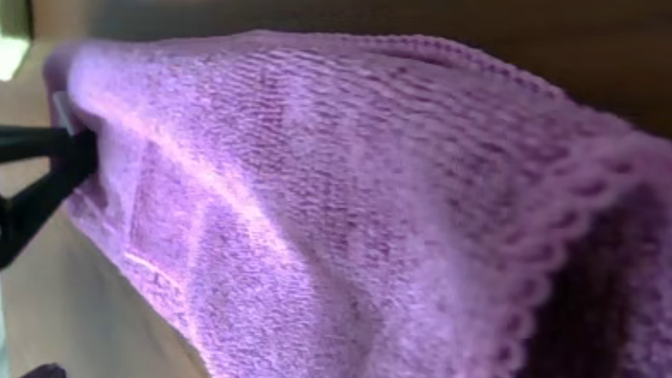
what is distance of the point at (399, 157) to the camera
85 mm
depth of the point at (291, 272)
112 mm
how far away is the point at (413, 42) from the camera in this shot
104 mm
